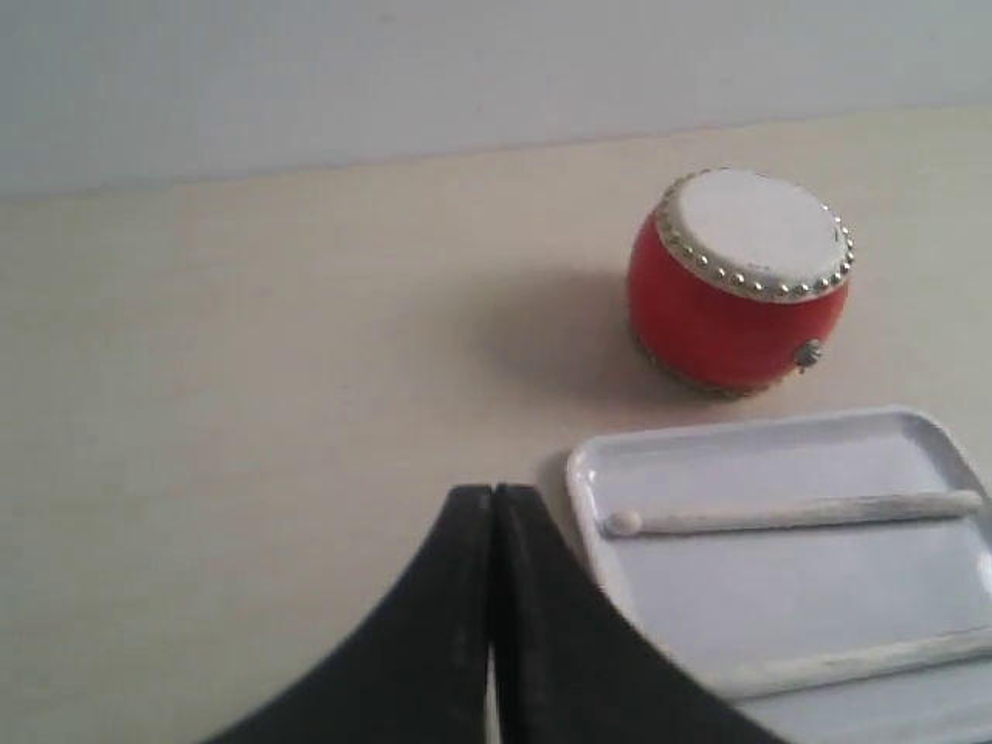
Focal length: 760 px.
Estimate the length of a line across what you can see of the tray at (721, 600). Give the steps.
True size ≈ 14.5 cm
Opposite edges: (771, 421), (797, 656)
Apparent size = sqrt((797 - 771)^2 + (656 - 421)^2) = 236 px
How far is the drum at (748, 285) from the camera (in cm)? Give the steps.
True size ≈ 13.2 cm
Opposite edges: (633, 247), (839, 315)
Apparent size = sqrt((839 - 633)^2 + (315 - 247)^2) = 217 px
Depth = focal length * true size / apparent size = 760 * 13.2 / 217 = 46.2 cm
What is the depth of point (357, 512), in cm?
44.0
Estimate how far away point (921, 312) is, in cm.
59.0
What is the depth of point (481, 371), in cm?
51.7
